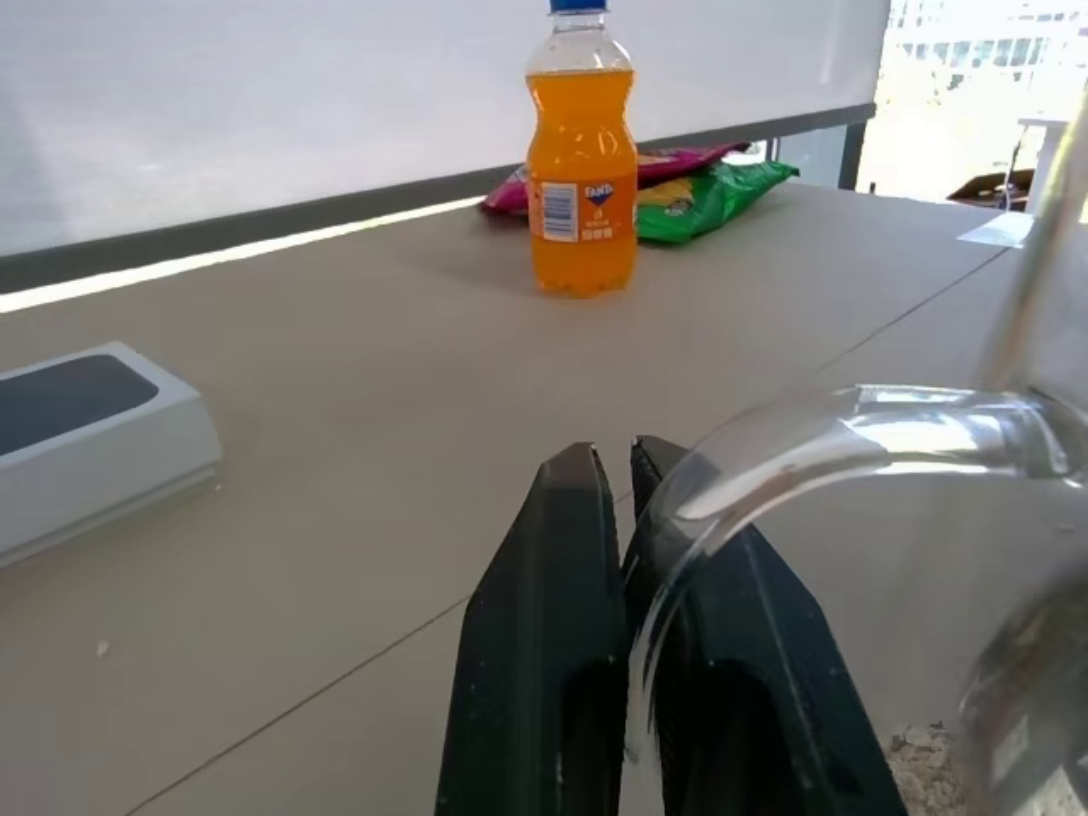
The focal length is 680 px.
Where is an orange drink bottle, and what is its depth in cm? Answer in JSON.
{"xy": [583, 155], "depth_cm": 36.5}
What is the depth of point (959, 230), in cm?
50.2
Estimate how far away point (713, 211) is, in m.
0.512
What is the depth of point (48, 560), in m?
0.212
